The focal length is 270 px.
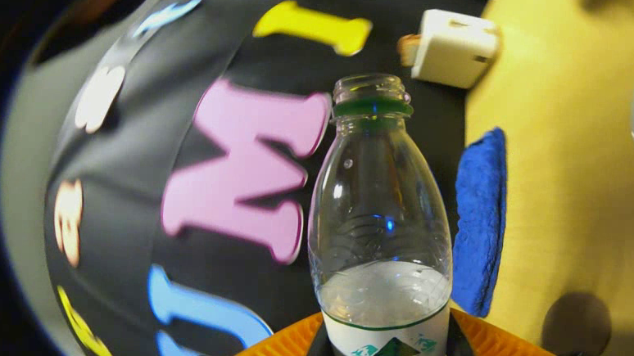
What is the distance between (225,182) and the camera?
0.461 m

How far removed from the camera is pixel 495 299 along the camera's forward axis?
25.8cm

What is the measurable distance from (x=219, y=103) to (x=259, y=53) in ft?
0.558

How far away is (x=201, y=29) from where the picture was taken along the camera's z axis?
2.007ft

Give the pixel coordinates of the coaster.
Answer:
(576, 322)

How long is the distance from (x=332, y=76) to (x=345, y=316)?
21.16 inches

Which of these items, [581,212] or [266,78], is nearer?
[581,212]

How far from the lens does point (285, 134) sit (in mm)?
481

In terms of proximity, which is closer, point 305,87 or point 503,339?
point 503,339

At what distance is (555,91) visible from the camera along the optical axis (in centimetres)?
20.2

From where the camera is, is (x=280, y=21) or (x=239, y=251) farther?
(x=280, y=21)

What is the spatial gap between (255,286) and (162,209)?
0.825 feet

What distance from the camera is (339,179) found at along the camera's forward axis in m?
0.096

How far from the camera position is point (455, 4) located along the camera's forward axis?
572mm

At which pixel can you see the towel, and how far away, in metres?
(481, 220), 0.344 metres

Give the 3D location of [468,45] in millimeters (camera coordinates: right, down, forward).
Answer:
(260, -292, 371)

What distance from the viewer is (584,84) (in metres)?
0.148

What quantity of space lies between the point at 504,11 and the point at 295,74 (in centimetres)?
49.3

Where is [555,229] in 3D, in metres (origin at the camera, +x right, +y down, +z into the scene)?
(0.243, 0.060, 0.183)
